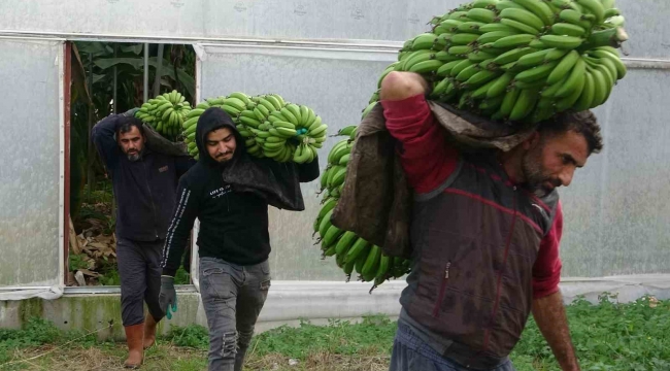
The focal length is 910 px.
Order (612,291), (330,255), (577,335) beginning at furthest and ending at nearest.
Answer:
1. (612,291)
2. (577,335)
3. (330,255)

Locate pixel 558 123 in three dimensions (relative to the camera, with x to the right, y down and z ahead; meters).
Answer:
(0.75, -0.21, 3.05)

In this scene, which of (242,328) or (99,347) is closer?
(242,328)

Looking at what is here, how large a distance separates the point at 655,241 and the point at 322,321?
10.6 ft

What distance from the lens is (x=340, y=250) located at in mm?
3594

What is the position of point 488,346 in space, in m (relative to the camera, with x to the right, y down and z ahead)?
(0.51, 0.54, 3.03)

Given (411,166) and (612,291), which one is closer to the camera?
(411,166)

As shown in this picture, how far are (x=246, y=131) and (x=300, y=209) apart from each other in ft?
2.04

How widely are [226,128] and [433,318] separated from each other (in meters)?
2.73

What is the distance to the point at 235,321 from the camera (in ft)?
18.3

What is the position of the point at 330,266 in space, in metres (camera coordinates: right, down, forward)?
(-0.04, 0.69, 7.79)

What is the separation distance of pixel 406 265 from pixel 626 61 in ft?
17.7

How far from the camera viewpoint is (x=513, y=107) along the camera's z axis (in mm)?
2904

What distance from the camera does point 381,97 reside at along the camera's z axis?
9.49ft

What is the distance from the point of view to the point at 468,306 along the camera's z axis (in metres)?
2.99

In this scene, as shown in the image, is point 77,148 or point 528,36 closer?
point 528,36

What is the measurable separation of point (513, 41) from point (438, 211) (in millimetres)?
606

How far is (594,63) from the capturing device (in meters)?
2.93

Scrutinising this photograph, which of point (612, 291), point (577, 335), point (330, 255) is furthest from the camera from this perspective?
point (612, 291)

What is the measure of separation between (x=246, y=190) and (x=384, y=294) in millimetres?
2704

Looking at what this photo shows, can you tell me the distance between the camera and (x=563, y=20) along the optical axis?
2.89 m

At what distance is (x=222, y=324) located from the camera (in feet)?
17.5

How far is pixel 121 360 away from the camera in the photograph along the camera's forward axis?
704 centimetres
